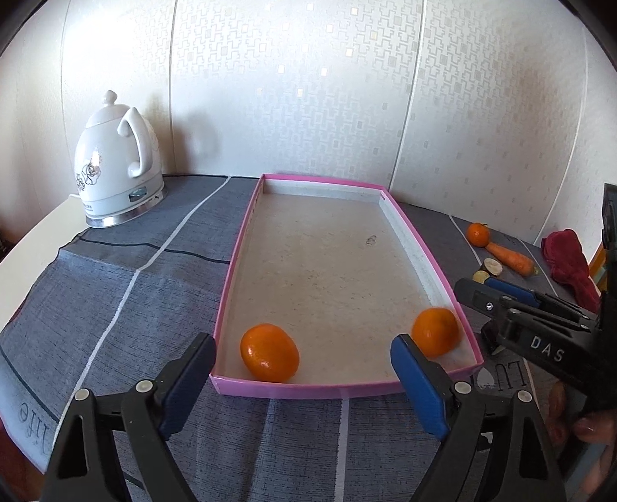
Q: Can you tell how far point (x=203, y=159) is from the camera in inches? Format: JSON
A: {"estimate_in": 15.1}
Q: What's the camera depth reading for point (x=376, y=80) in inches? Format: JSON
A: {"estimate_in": 11.1}
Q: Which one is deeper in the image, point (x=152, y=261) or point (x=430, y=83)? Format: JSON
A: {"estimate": "point (x=430, y=83)"}
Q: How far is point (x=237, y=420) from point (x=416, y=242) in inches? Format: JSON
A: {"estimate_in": 9.5}
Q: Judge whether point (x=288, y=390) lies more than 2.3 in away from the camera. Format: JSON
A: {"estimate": true}
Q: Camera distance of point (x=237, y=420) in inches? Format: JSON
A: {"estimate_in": 4.6}
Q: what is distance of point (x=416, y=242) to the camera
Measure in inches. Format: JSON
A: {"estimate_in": 10.1}
